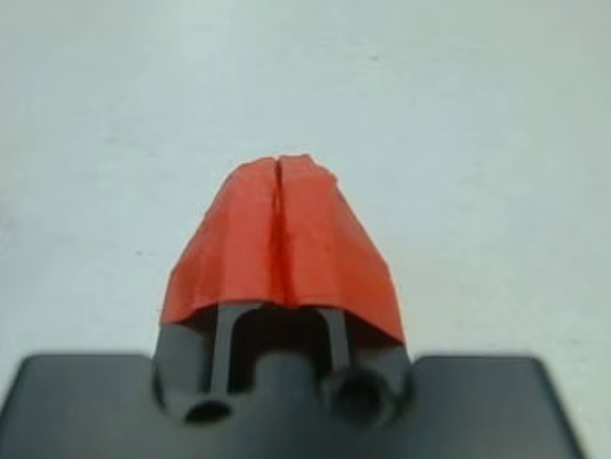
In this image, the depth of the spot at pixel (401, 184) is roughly one hundred ninety millimetres.
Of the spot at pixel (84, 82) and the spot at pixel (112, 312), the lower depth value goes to the spot at pixel (112, 312).
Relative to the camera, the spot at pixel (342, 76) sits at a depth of two hundred fifty-one millimetres.
